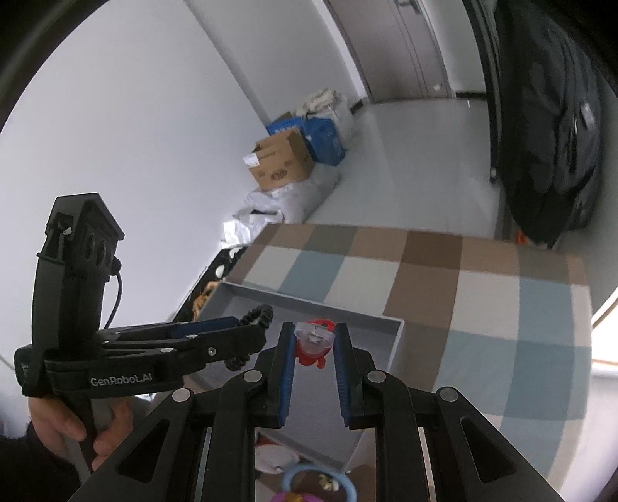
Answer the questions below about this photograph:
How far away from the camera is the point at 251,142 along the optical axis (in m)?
1.105

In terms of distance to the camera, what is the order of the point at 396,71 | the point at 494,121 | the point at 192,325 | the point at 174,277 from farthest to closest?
the point at 396,71
the point at 174,277
the point at 494,121
the point at 192,325

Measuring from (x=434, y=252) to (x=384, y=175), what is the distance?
0.976 m

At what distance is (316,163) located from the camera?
1.165 metres

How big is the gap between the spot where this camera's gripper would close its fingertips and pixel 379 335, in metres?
0.055

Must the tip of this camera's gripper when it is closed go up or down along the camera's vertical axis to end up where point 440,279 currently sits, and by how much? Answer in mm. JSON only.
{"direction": "up", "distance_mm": 26}

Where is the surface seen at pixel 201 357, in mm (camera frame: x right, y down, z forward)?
(-60, 47, 110)

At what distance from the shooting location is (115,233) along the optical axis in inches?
5.66

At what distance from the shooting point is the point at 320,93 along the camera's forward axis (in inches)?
44.11

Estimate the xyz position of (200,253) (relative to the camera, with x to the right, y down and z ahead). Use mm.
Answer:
(-538, -71, 1028)

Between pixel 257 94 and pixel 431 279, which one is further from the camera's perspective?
pixel 257 94

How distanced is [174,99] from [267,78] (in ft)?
2.115

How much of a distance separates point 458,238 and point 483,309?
0.087 meters

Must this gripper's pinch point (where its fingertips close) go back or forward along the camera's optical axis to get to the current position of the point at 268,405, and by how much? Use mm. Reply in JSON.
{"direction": "back", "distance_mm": 63}

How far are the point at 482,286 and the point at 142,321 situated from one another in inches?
45.10

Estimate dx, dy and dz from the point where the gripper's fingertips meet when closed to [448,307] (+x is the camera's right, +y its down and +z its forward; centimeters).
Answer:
(11.5, -0.3, 5.4)

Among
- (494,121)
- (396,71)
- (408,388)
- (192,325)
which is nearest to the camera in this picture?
(408,388)

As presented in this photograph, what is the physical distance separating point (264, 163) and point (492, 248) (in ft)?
3.426

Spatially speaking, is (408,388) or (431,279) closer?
(408,388)

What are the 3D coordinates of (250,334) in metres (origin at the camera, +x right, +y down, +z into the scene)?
(-0.040, 0.041, 0.140)

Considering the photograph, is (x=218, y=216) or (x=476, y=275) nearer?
(x=476, y=275)

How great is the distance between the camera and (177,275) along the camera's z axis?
952 millimetres

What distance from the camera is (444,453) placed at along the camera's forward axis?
0.045m

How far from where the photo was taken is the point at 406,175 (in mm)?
1011

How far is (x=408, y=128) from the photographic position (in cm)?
132.6

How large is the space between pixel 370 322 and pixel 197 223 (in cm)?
104.2

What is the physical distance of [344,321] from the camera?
0.168m
